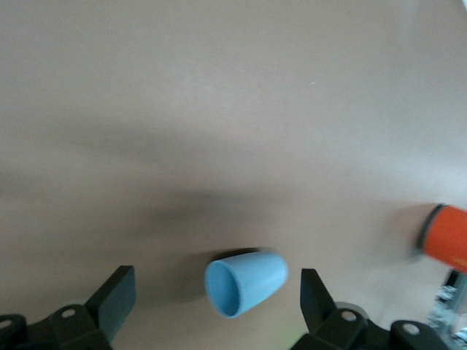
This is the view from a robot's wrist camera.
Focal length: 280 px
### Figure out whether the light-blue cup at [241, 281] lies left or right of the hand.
right

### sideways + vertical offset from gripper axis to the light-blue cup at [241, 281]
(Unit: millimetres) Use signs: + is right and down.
(17, 85)

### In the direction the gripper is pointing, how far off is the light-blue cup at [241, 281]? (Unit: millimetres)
187

